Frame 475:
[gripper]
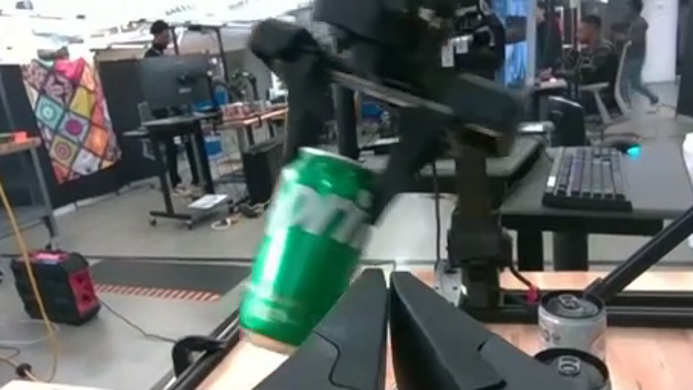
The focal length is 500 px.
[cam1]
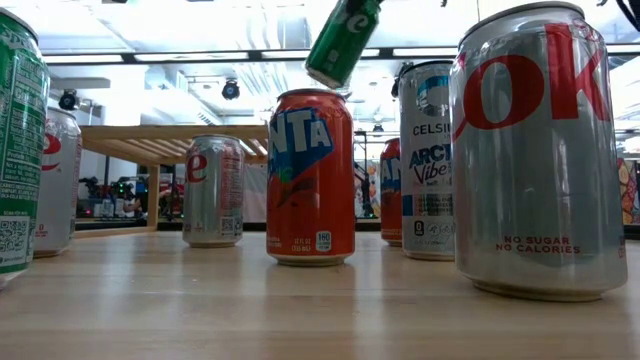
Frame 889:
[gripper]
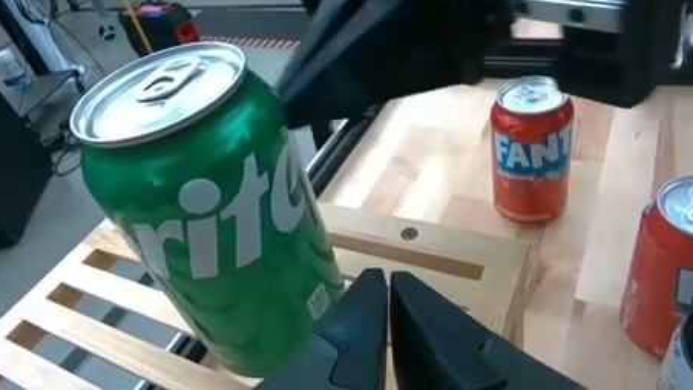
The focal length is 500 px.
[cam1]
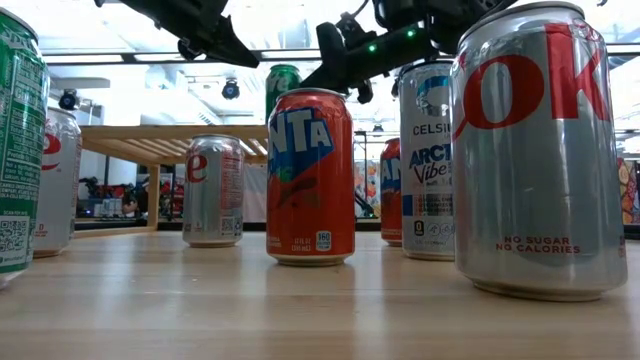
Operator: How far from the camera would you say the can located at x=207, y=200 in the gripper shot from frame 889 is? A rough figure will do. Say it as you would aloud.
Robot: Fourteen centimetres.
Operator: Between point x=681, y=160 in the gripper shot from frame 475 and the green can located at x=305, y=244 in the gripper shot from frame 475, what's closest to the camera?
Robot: The green can located at x=305, y=244 in the gripper shot from frame 475.
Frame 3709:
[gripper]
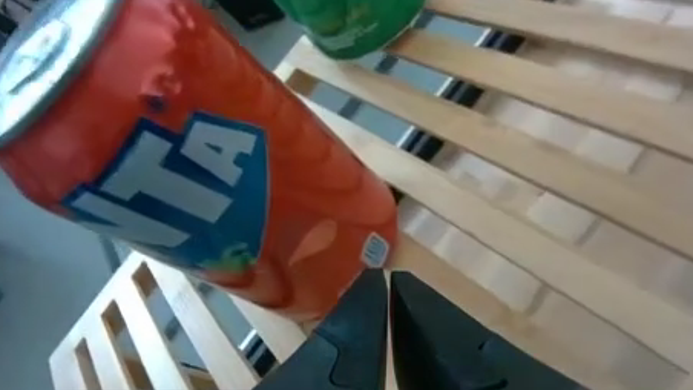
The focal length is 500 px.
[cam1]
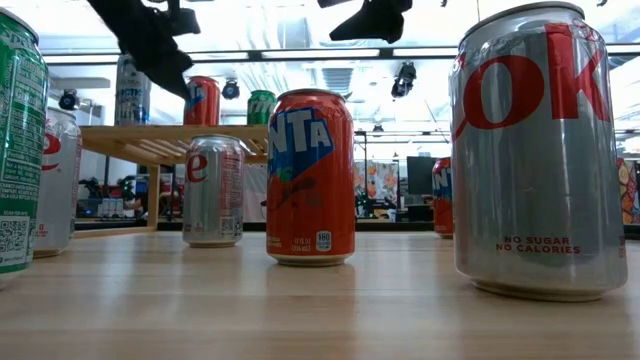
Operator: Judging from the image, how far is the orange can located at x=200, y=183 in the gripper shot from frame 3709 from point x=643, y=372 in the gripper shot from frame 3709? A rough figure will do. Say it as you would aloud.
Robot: Twelve centimetres.
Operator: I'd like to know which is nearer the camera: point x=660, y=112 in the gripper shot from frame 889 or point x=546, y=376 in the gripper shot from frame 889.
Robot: Point x=546, y=376 in the gripper shot from frame 889.
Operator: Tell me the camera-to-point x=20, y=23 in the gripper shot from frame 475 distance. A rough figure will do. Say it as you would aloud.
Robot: Five hundred one centimetres.
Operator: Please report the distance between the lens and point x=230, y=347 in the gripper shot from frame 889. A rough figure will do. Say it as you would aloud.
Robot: Eighteen centimetres.
